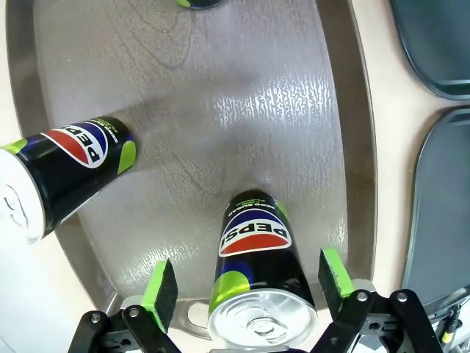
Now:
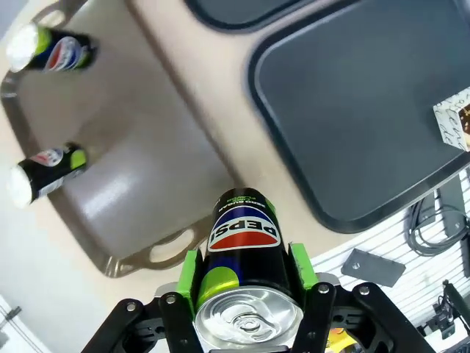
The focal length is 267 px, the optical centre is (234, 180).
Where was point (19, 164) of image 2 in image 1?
[25, 151]
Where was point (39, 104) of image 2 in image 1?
[74, 28]
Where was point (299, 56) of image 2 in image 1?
[462, 148]
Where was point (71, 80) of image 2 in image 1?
[158, 15]
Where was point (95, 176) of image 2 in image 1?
[140, 187]
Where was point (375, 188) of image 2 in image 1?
[445, 285]
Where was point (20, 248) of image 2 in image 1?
out of view
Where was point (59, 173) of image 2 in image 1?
[98, 181]
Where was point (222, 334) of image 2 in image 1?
moved
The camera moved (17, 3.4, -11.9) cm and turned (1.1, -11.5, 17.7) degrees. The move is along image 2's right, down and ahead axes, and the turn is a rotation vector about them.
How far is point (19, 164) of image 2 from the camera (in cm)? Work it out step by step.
Match in image 1: (25, 151)
Lens distortion: too large to triangulate
Depth by eye ≈ 23.3 cm
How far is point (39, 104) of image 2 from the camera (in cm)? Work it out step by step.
Match in image 1: (74, 28)
Lens distortion: too large to triangulate
Depth by eye ≈ 32.4 cm
